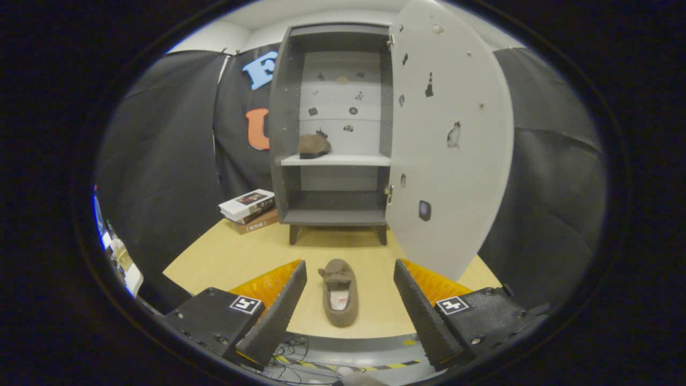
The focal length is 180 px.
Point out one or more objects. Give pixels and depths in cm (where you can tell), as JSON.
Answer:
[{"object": "grey floor", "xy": [343, 348]}, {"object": "pale wooden counter", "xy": [236, 257], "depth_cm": 47.9}, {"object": "black cloth wall", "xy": [161, 161]}]

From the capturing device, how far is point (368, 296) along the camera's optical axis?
37.3cm

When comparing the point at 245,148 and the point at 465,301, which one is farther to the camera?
the point at 245,148

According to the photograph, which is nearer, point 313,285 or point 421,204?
point 421,204

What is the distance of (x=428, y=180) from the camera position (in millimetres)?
281

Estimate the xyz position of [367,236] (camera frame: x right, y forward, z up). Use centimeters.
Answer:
(7.8, 70.3, -17.0)

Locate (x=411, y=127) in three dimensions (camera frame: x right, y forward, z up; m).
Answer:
(0.132, 0.323, 0.175)

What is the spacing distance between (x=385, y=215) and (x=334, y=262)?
0.231 meters

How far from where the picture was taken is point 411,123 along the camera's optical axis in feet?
1.041

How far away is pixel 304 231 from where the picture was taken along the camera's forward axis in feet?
2.360

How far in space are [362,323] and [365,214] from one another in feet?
1.238

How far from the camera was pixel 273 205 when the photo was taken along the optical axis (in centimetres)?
76.4

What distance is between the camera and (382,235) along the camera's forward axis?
0.630m

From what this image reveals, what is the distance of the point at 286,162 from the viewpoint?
0.486m

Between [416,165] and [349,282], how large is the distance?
331mm

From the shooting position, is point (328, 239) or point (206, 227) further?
point (206, 227)

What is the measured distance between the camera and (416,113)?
29.0 centimetres

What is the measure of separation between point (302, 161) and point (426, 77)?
0.402 metres
